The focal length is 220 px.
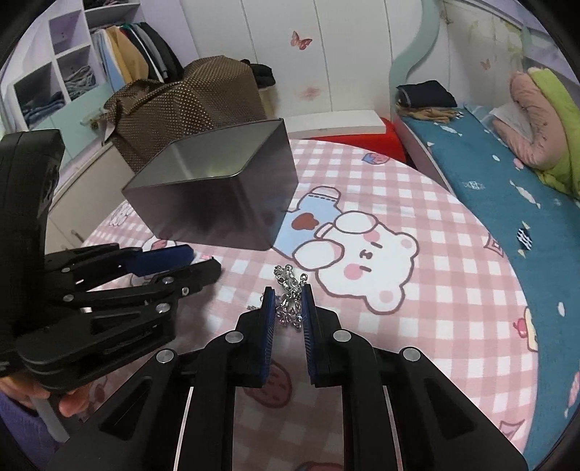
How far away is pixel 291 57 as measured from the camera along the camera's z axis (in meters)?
0.999

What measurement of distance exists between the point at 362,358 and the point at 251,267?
11.5 centimetres

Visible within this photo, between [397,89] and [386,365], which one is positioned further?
[397,89]

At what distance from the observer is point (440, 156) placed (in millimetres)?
681

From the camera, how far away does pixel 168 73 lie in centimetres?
89.8

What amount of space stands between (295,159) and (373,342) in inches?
8.46

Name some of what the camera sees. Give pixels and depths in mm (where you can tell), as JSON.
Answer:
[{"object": "silver chain", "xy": [290, 286]}, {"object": "teal cover", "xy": [507, 174]}, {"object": "brown dotted bag", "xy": [187, 105], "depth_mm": 585}, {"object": "box", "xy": [216, 195], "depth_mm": 139}]

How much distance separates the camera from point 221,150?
0.157 meters

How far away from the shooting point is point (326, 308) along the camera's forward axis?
0.133 meters

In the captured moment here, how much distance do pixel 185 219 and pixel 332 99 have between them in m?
1.385

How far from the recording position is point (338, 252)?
15.8 cm

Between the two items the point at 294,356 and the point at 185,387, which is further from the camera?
the point at 294,356

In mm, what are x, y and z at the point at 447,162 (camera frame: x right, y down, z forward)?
(610, -296, 644)

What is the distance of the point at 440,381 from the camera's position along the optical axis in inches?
1.90

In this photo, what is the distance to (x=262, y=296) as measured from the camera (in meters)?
0.146

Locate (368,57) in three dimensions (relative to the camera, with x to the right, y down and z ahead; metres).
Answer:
(0.484, -1.078, 0.913)

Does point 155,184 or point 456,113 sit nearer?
point 155,184

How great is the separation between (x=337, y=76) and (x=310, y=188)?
1.296 metres
